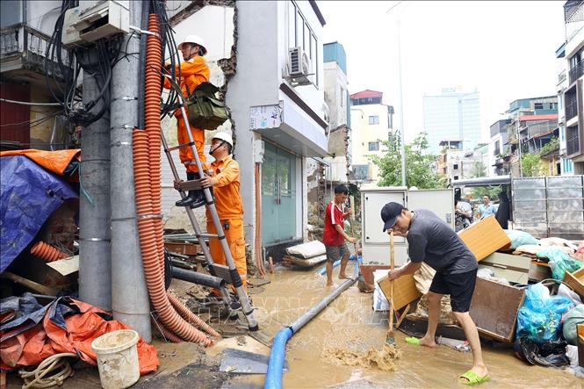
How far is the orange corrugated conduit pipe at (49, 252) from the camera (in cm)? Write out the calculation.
Endpoints: (34, 244), (66, 257)
Physical size ~ 33.8 cm
Size in the image = sqrt((66 - 34)**2 + (257 - 244)**2) = 35 px
Focal length ~ 360 px
Depth = focal length * physical size / size in the image = 360 * 33.8 / 35 = 347.7 cm
